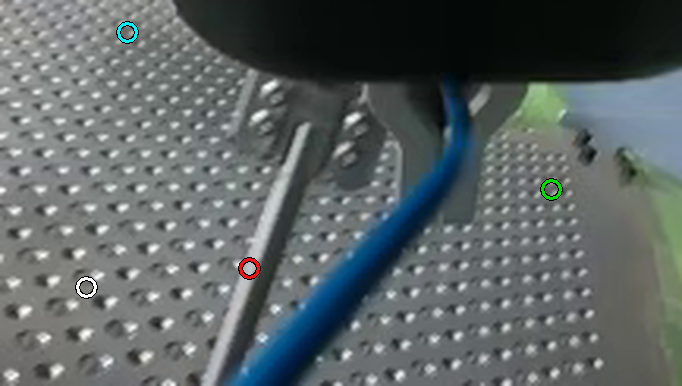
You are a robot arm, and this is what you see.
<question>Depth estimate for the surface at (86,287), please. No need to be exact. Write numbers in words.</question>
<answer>Thirteen inches.</answer>
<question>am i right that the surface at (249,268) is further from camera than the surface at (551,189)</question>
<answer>No.</answer>
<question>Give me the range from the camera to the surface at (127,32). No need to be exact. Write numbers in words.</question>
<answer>Twenty-two inches.</answer>
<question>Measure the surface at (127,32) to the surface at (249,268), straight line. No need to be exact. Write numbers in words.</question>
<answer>Fourteen inches.</answer>
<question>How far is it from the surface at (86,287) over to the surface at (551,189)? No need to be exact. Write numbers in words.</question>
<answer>Twelve inches.</answer>
